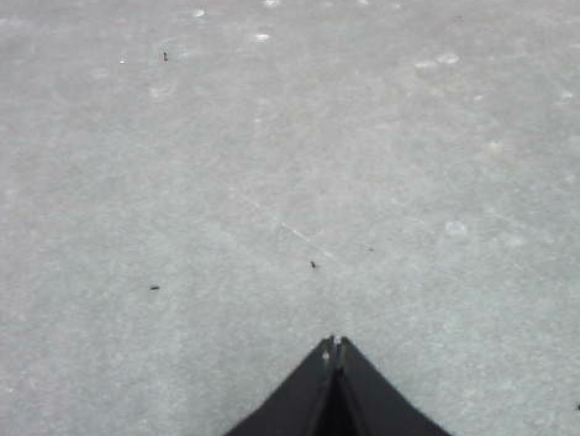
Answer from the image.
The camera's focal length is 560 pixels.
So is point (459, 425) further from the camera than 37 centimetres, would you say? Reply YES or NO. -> NO
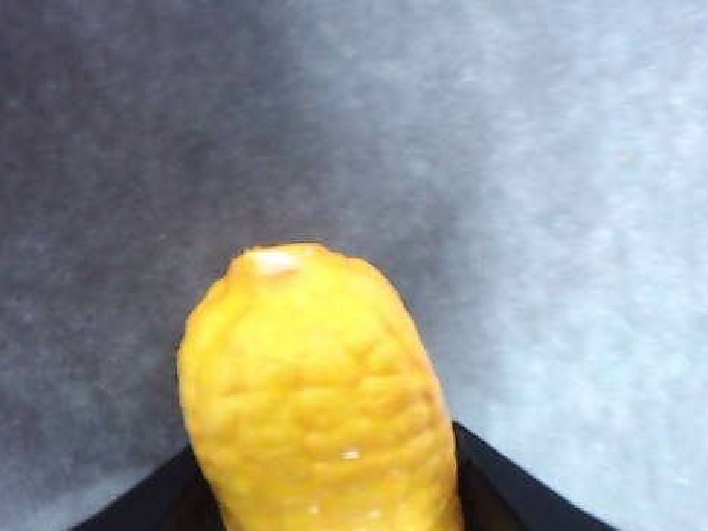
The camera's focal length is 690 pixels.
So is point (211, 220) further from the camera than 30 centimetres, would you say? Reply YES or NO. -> NO
